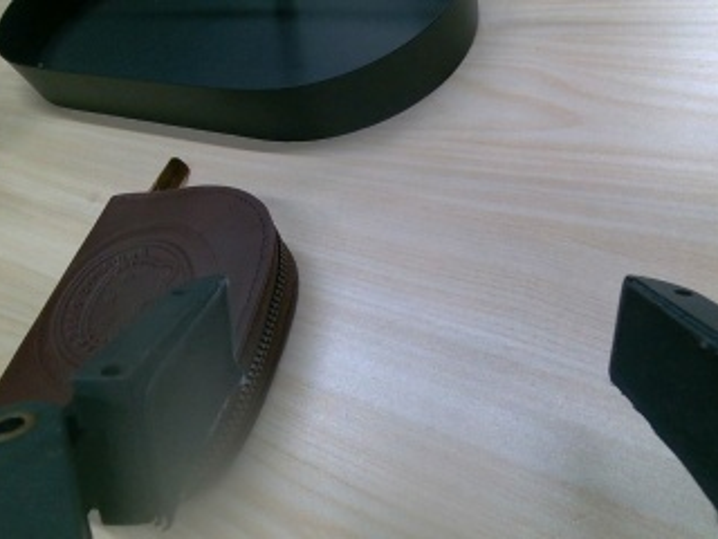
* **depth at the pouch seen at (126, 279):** 16.6 centimeters.
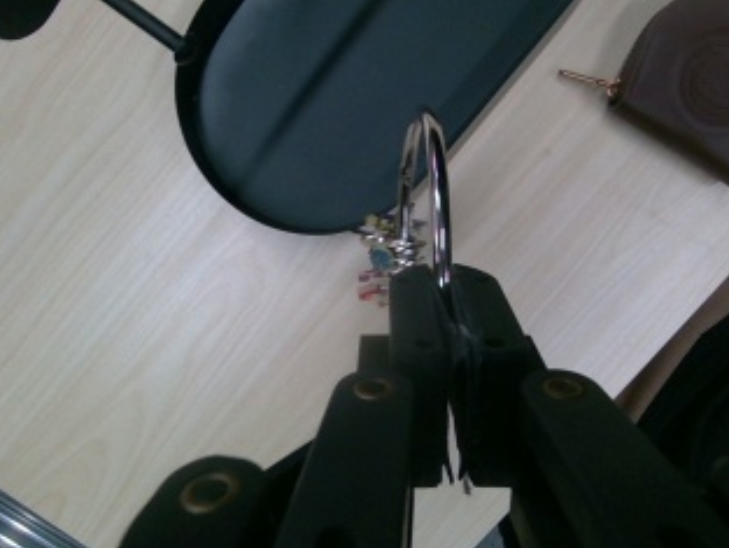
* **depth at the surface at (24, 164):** 31.7 centimeters.
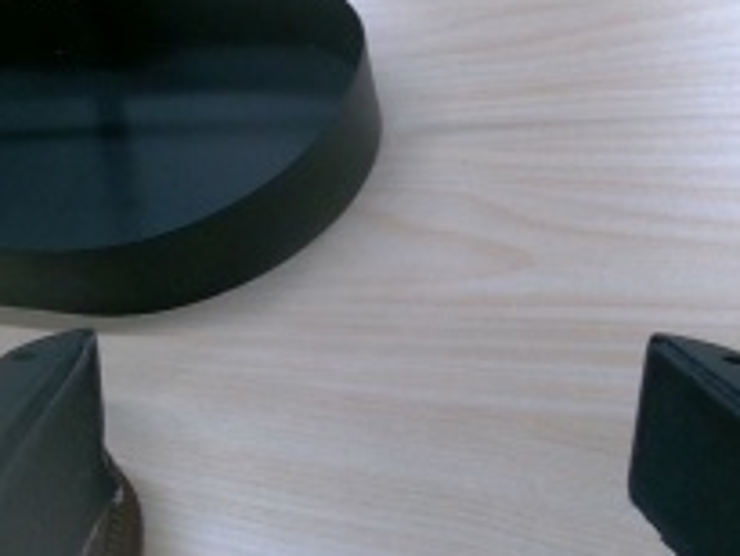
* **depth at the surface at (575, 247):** 22.5 centimeters.
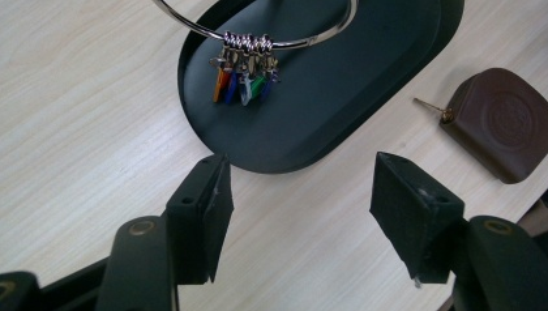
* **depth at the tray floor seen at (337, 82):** 27.2 centimeters.
